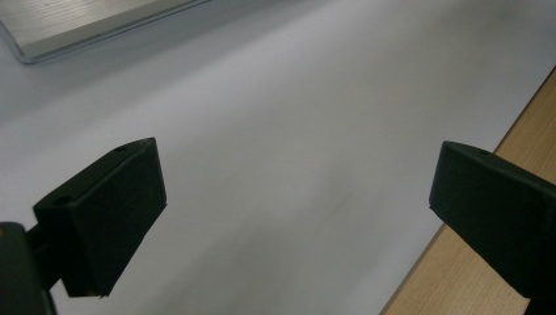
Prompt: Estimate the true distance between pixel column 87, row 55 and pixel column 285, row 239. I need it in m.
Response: 0.192 meters

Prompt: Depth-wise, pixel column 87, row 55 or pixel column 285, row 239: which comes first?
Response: pixel column 285, row 239

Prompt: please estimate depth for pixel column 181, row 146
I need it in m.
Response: 0.166 meters

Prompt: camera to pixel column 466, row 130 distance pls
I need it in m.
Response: 0.192 meters

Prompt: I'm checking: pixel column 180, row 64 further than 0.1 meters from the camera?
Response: yes

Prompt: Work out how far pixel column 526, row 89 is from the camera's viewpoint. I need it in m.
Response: 0.223 meters

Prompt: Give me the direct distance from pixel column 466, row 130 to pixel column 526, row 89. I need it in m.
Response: 0.082 meters

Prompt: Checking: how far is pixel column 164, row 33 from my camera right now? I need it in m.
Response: 0.225 meters

